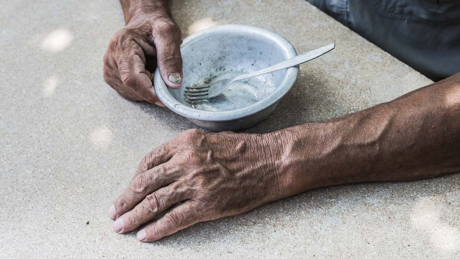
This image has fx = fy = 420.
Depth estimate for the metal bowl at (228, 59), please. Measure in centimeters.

47.8 centimeters

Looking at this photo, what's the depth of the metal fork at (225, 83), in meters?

0.451 meters

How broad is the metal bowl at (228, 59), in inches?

6.2 inches

